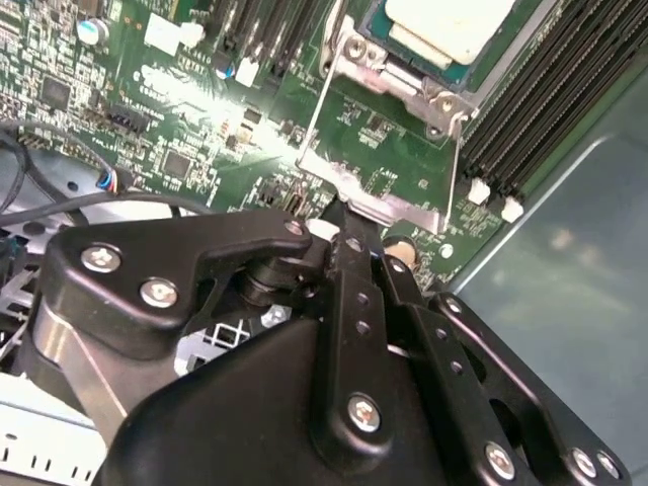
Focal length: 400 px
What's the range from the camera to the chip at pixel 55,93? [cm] 17.6
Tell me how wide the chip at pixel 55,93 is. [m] 0.012
